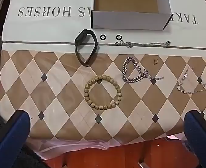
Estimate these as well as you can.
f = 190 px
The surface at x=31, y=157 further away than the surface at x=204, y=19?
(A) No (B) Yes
(A) No
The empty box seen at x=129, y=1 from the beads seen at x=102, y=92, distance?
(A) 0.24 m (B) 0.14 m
(A) 0.24 m
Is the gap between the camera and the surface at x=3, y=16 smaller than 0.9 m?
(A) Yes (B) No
(A) Yes
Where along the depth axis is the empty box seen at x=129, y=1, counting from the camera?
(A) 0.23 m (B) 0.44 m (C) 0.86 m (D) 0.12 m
(B) 0.44 m
